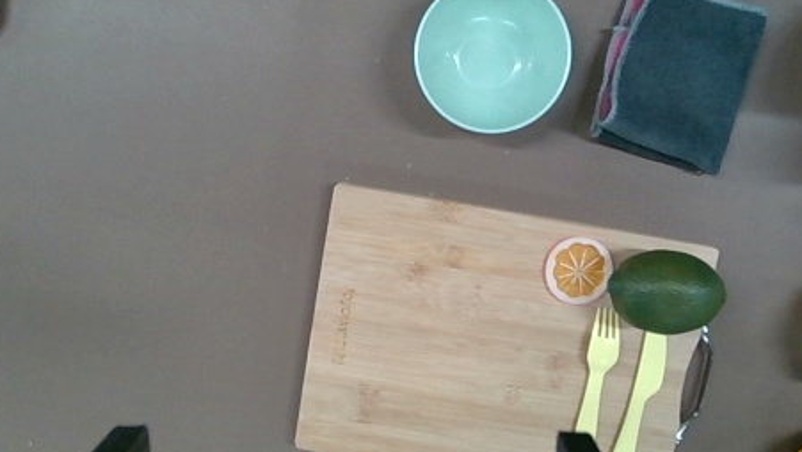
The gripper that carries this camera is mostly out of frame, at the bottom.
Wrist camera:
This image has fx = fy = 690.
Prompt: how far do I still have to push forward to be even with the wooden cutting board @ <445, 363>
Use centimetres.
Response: 41.4 centimetres from the fingertips.

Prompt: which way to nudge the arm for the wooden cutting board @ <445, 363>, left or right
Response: Looks like right.

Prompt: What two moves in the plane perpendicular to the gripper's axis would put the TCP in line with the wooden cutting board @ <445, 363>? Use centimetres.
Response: Shift 5.0 centimetres to the right and 13.2 centimetres down.

